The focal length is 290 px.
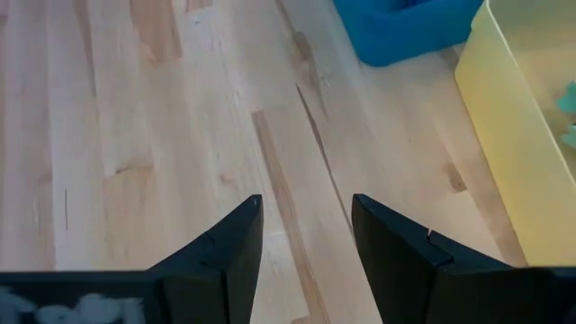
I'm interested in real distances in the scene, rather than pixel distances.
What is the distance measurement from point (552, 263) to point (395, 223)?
145 millimetres

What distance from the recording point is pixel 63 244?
22.7 cm

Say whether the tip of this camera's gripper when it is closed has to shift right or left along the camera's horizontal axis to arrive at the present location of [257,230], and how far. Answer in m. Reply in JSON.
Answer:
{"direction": "left", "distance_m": 0.019}

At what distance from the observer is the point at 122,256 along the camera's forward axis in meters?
0.218

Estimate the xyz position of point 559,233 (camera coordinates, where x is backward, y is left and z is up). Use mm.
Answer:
(-151, -142, -38)

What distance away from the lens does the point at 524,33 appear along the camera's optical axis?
208 millimetres

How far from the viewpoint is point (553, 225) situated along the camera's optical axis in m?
0.154

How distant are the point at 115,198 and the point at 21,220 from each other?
0.082 meters

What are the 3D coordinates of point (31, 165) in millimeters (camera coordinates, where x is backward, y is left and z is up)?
(-253, 221, -4)

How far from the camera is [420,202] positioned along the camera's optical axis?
20.5 cm

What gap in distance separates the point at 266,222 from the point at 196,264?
0.155m

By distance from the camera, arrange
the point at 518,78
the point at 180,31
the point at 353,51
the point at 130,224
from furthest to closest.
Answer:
1. the point at 180,31
2. the point at 353,51
3. the point at 130,224
4. the point at 518,78

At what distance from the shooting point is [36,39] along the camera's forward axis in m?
0.299

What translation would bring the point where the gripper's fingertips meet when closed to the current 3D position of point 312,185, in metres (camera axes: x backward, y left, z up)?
(-0.109, -0.009, 0.000)

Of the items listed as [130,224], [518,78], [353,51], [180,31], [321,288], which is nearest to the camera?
[518,78]

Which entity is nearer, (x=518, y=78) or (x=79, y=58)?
(x=518, y=78)

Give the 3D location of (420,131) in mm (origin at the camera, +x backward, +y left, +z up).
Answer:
(-221, -101, 22)

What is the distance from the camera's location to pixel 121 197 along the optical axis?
0.766ft

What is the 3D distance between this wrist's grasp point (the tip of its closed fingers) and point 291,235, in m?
0.106

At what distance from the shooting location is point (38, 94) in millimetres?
277

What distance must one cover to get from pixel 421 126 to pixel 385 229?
0.532 ft

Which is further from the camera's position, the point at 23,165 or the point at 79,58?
the point at 79,58

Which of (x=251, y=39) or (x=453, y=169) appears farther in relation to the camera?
(x=251, y=39)

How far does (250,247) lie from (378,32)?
168 mm

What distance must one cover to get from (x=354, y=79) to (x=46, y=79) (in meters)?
0.290

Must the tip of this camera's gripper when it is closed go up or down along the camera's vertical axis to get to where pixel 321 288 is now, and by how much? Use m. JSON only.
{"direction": "down", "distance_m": 0.066}

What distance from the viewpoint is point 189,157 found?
23.7 centimetres
